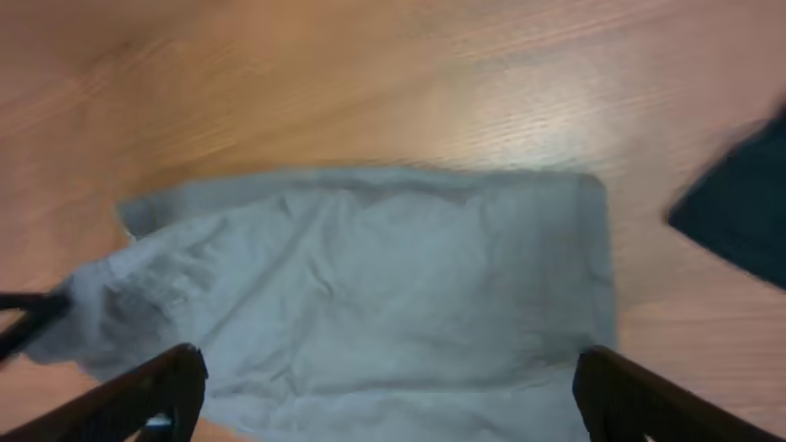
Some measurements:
From the wrist camera view, is the shorts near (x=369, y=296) on the gripper's left side? Answer in JSON. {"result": true}
how far forward along the approach axis is the shorts relative to the finger tips
I need it in centimeters. Answer in JSON. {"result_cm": 22.9}
